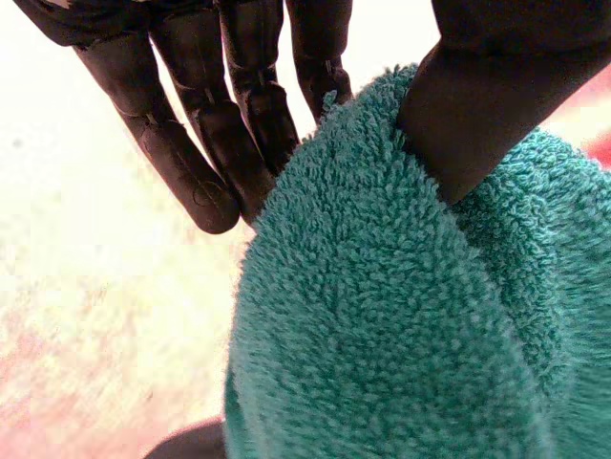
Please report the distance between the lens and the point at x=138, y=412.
533 millimetres
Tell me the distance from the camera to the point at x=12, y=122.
497 millimetres
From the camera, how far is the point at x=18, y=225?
491 millimetres
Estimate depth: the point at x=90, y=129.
540 millimetres
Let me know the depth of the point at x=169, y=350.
560 millimetres
